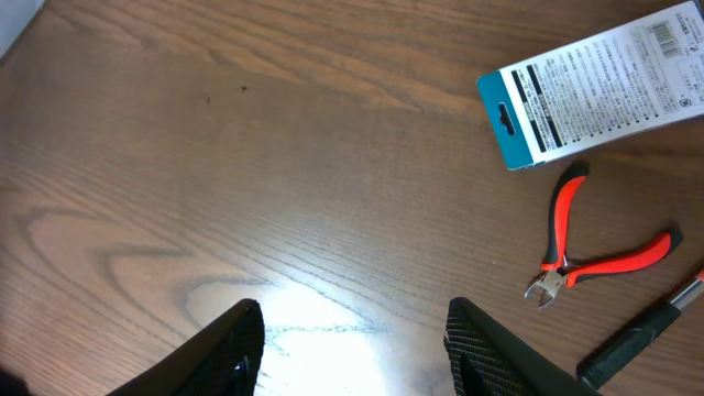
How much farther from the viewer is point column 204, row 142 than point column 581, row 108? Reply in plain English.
8.8 cm, approximately.
